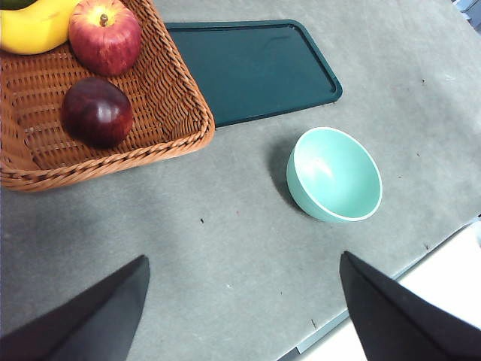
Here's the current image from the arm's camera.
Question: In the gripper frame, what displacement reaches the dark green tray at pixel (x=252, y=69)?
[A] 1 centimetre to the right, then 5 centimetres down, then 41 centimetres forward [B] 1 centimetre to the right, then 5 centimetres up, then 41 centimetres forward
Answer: [B]

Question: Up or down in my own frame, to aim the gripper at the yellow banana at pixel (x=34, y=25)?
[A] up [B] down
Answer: [A]

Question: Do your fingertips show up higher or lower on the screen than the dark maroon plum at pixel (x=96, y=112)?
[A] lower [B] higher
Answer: [A]

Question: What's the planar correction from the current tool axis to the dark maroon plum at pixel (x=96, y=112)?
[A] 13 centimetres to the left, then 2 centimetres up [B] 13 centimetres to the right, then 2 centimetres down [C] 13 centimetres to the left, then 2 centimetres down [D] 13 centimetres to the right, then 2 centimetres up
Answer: [A]

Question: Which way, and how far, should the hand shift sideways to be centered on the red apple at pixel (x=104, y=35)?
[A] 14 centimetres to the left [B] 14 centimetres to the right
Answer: [A]

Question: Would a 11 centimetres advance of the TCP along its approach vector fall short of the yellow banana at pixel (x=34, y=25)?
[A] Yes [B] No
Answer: [A]

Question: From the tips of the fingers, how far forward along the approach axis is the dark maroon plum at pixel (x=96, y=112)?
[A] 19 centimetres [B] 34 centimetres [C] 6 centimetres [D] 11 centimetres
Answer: [A]

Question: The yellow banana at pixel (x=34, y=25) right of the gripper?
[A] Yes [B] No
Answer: [B]

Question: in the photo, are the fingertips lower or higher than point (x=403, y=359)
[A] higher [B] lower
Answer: [A]

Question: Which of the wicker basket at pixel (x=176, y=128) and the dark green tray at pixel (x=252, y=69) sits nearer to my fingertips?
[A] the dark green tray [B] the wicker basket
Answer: [B]

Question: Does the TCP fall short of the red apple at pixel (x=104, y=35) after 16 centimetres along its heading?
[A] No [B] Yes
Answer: [B]

